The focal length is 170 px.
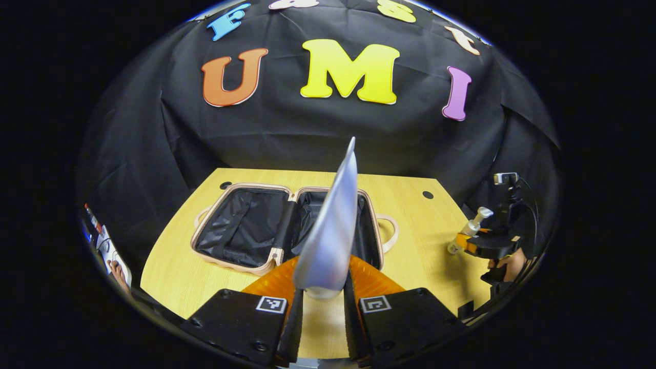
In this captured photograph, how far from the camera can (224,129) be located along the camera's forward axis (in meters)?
0.539

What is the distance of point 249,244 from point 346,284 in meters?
0.310

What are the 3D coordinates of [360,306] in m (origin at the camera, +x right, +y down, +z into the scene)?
(0.017, 0.073, 0.063)

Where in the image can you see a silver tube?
(330, 230)

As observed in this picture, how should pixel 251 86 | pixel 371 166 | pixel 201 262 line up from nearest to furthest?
pixel 201 262 → pixel 251 86 → pixel 371 166

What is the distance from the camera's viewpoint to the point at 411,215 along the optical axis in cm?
49.0

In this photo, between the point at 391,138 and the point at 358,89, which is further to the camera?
the point at 391,138

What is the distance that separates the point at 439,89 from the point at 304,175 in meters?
0.711

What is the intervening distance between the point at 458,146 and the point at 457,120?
15.4 centimetres

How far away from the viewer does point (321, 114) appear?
527 millimetres

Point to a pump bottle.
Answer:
[471, 225]

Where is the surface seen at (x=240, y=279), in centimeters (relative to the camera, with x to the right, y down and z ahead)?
(-19.5, 23.6, 26.9)

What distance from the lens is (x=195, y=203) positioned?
423 mm

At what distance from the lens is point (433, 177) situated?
0.699m

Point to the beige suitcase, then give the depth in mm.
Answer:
(246, 225), 371 mm

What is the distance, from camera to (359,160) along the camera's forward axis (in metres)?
0.647

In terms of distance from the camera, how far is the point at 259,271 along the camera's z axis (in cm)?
26.4

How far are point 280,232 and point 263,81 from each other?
57.1 centimetres

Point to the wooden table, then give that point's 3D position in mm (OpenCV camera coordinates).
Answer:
(410, 241), at (242, 182, 406)

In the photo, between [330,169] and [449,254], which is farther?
[330,169]

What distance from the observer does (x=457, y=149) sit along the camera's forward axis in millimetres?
579
